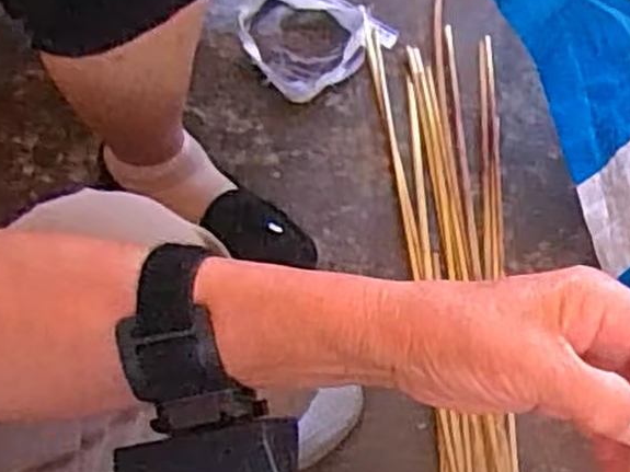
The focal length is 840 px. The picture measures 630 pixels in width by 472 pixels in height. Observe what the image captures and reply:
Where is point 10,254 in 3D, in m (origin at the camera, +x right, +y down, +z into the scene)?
(-0.113, 0.009, 0.350)

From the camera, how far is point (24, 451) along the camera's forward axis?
411mm

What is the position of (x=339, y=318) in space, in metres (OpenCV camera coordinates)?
(0.010, 0.031, 0.316)

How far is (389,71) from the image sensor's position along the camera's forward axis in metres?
0.974

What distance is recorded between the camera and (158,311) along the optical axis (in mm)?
331

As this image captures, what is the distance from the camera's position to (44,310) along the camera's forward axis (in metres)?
0.341

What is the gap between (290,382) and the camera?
0.343 metres

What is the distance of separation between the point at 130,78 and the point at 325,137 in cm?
35.9

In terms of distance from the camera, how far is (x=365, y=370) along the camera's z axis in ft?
1.064

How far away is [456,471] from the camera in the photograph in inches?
28.24

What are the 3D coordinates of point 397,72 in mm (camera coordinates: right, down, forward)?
(98, -184, 972)

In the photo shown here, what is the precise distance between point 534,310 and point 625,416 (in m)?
0.049

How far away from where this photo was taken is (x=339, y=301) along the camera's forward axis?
320mm

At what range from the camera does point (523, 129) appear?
922 mm

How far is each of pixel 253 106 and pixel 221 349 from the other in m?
0.678

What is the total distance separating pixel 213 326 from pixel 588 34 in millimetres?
554

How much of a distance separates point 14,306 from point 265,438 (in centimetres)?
10.6
